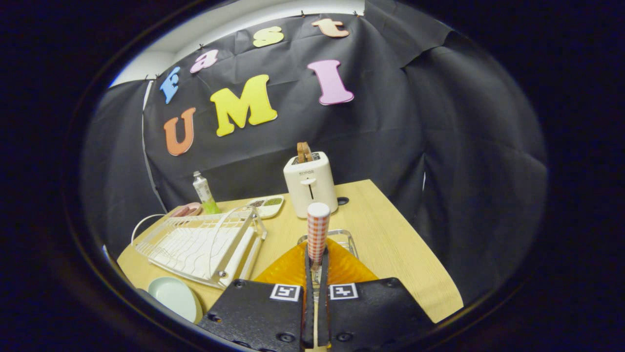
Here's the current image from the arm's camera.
Measure the small bottle @ (204, 192) to the white toaster @ (310, 183), straight line. Answer in millimeters.

430

Under 1200mm from the camera, the white divided dish @ (267, 205)?

yep

From the camera, how far is the point at (294, 195) in millimeters?

424

Along the viewing direction, how far away is the small bottle @ (204, 192) in millimeters?

488

How far away does the white toaster @ (310, 183) sit from the point where this was shot in millimeters?

392

Give me the depth of the pink dish @ (186, 210). Answer in millimeters.

578

the depth at the white dish rack @ (205, 245) in millimeters?

325

